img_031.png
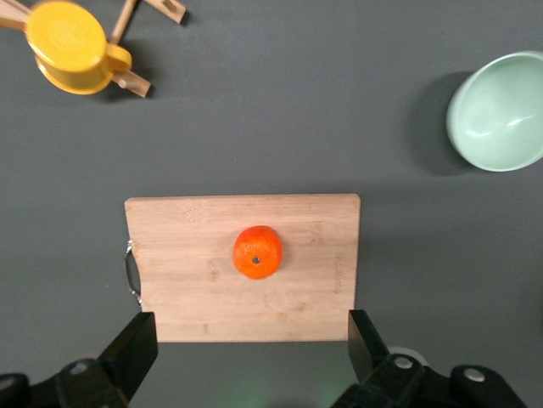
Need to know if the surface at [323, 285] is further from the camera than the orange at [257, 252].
yes
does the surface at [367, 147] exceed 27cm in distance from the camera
yes
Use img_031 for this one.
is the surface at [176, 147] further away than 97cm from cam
no
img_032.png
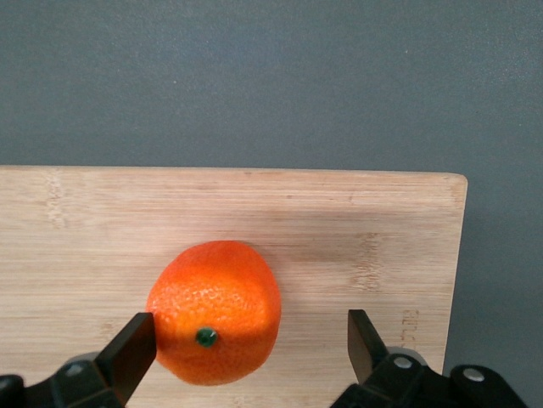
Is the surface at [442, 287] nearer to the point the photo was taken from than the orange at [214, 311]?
no
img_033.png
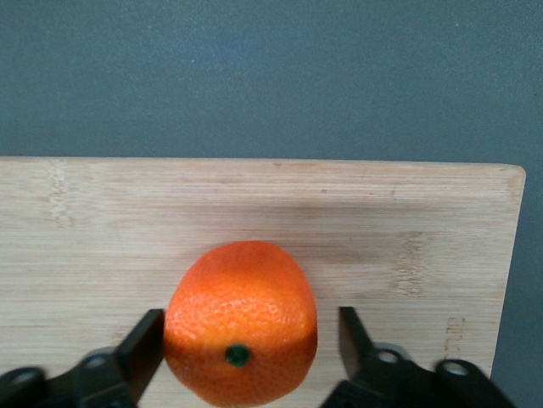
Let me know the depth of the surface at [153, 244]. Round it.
18cm
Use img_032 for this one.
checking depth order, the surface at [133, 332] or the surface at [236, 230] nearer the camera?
the surface at [133, 332]
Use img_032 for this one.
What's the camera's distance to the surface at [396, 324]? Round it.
21cm
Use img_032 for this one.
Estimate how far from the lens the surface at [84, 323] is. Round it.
21cm
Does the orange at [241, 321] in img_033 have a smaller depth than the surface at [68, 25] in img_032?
yes
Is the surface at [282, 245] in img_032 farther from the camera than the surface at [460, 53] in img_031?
no
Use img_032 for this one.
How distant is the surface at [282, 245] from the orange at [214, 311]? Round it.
7cm
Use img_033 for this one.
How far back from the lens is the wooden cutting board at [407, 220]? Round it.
17cm
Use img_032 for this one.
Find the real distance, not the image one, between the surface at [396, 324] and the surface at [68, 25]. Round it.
26cm
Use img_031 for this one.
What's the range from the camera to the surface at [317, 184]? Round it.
47cm
